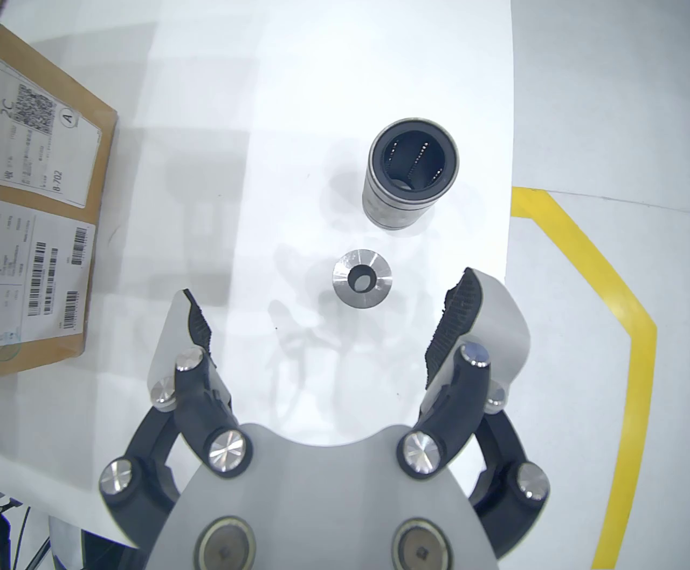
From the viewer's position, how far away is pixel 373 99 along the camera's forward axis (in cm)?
21.6

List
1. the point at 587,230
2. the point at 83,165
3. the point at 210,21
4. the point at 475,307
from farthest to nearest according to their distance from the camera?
the point at 587,230, the point at 210,21, the point at 83,165, the point at 475,307

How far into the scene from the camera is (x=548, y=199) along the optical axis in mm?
772

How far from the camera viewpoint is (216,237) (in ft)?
0.736

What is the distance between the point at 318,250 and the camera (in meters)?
0.217

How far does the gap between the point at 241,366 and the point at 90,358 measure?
0.148 metres

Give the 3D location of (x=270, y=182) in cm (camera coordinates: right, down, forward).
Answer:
(-5.5, -7.9, 22.2)

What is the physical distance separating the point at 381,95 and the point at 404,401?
258 mm

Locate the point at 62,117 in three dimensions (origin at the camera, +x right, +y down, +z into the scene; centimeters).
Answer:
(-21.1, -12.2, 18.3)

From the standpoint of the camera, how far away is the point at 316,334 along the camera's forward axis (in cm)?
21.5

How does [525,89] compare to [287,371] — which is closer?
[287,371]

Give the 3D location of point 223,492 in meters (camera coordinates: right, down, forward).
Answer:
(-0.024, 0.046, 0.053)

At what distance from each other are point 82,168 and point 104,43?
0.516ft

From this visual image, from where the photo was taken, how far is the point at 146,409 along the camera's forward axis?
224 mm

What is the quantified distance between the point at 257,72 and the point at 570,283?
98.1cm

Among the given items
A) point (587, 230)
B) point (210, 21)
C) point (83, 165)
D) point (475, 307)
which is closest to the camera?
point (475, 307)

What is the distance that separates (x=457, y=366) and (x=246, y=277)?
186mm

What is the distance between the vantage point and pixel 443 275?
20.6cm

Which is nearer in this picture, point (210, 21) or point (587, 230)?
point (210, 21)

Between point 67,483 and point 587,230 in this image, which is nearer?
point 67,483

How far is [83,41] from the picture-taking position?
24.2 cm

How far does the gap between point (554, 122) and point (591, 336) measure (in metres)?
0.700

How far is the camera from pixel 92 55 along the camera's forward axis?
9.47 inches
